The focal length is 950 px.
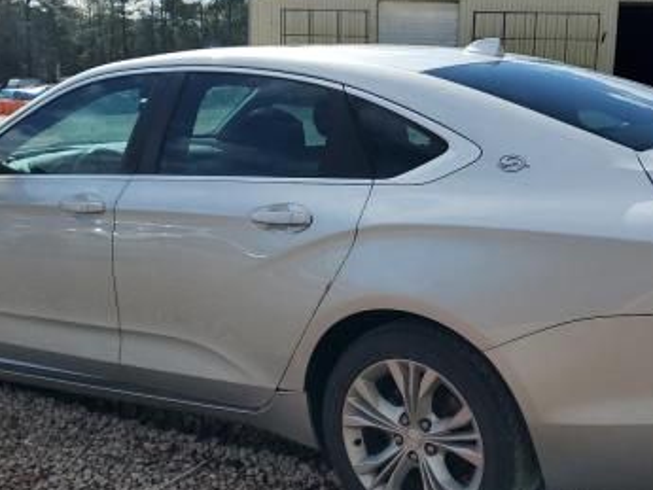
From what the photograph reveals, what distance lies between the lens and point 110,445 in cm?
388

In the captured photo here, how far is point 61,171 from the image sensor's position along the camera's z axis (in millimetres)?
3942

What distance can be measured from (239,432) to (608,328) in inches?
76.3

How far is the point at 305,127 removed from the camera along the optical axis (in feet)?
10.7

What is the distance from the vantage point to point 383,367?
116 inches

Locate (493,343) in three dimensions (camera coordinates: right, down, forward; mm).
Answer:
(475, 280, 2672)

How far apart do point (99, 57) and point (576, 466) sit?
8069 cm

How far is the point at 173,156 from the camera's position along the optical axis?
359 centimetres

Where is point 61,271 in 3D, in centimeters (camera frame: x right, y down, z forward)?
(-104, 11, 379)

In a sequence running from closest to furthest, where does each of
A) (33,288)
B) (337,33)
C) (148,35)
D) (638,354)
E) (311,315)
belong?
(638,354) → (311,315) → (33,288) → (337,33) → (148,35)

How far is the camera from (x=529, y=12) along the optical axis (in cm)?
3955

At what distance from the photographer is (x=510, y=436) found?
8.90ft

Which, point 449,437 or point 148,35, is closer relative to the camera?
point 449,437

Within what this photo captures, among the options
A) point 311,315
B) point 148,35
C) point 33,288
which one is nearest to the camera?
point 311,315

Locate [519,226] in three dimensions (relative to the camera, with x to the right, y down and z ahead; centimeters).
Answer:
(55, -5, 267)

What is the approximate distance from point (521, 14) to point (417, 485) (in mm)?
38723

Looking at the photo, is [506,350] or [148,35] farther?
[148,35]

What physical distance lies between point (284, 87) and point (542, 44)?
126 feet

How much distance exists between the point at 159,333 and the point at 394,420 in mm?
1013

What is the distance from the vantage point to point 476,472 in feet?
9.32

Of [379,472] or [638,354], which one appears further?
[379,472]

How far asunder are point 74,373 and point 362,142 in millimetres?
1605

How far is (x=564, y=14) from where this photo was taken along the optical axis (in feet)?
129
